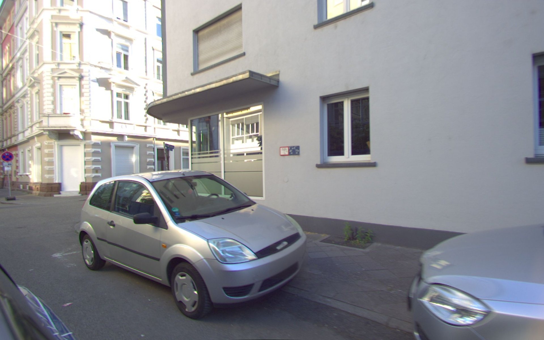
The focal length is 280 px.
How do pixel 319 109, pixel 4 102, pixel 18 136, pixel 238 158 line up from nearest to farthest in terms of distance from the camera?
1. pixel 319 109
2. pixel 238 158
3. pixel 18 136
4. pixel 4 102

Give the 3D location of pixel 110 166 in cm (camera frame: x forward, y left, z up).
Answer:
(1971, 1101, 16)

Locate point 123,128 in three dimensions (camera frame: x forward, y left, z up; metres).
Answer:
(20.47, 10.43, 2.86)

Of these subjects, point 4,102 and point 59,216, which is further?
point 4,102

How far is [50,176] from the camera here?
18534mm

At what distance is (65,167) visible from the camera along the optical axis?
1886cm

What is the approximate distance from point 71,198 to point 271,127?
1645cm

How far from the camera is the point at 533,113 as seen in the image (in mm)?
3883

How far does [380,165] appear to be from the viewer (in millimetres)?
5191

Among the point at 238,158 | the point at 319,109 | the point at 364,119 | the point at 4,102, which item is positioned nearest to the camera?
the point at 319,109

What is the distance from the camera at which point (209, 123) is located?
9.62 m

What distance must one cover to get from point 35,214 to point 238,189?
32.5ft

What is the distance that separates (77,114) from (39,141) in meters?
3.80

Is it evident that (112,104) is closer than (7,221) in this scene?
No

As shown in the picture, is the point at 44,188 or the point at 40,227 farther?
the point at 44,188

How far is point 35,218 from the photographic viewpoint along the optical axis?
9.45 metres

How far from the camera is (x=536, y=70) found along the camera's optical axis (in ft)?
12.7

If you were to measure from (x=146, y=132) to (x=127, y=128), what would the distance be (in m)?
1.53

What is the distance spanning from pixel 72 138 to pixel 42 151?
8.59 ft

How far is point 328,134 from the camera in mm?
6094

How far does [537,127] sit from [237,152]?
19.3 ft

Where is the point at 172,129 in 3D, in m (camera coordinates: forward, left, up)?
(23.70, 8.01, 3.21)

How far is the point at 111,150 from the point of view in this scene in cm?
1977
